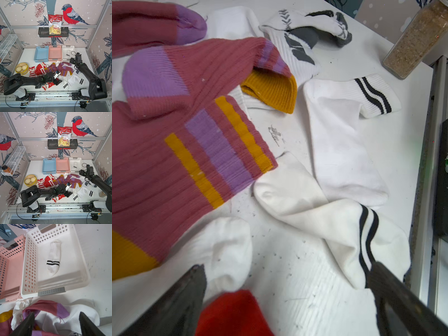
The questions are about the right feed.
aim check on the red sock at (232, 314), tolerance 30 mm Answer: No
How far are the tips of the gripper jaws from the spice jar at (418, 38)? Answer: 365 mm
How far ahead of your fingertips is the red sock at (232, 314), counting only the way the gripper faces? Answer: 9 mm
